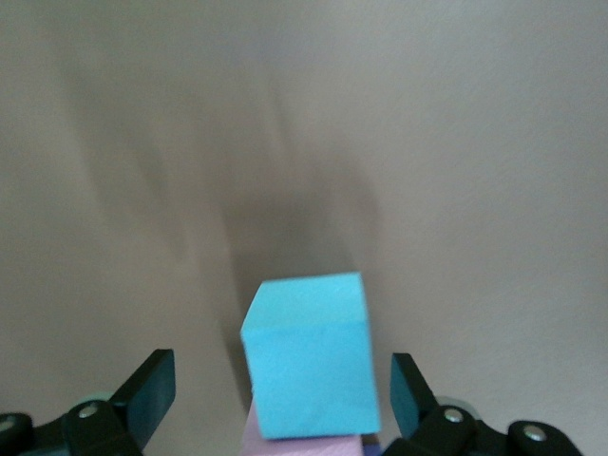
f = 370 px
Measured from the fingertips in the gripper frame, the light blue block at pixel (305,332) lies one centimetre right, two centimetres up and zero centimetres back.
